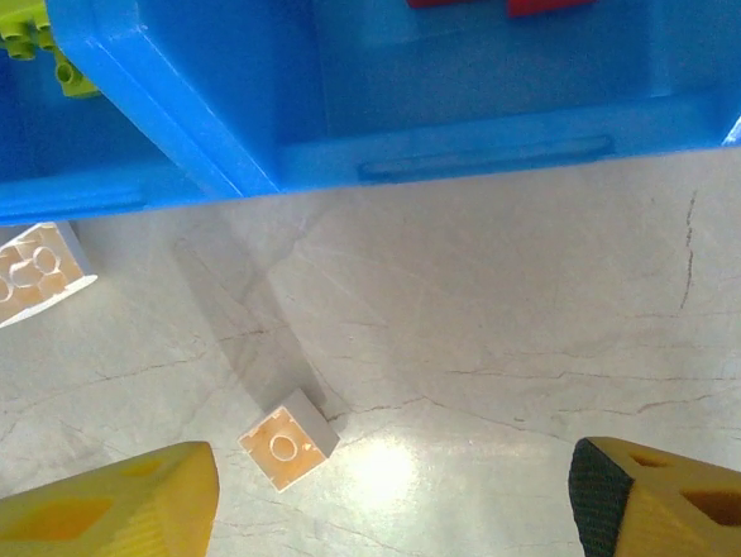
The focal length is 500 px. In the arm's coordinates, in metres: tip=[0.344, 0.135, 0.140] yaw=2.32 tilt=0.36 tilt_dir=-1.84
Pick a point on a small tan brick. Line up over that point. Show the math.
Small tan brick: at (286, 441)
Where the gripper would land: (449, 317)
Gap right in the picture ≈ -0.070 m
Gap up in the picture ≈ -0.055 m
Picture right, in the arm's axes = (cos(yaw), sin(yaw)) = (cos(2.32), sin(2.32)) = (-0.681, 0.732)
Picture up, in the arm's axes = (-sin(yaw), cos(yaw)) = (-0.732, -0.681)
Move = gap right * picture right + gap up * picture up = -0.070 * (-0.681, 0.732) + (-0.055) * (-0.732, -0.681) = (0.088, -0.014) m
Target = tip + move = (0.344, 0.135) + (0.088, -0.014) = (0.432, 0.121) m
Length of the move = sqrt(0.088^2 + (-0.014)^2) = 0.089 m
Lined up already (within 0.02 m)? 0.089 >= 0.02, so no
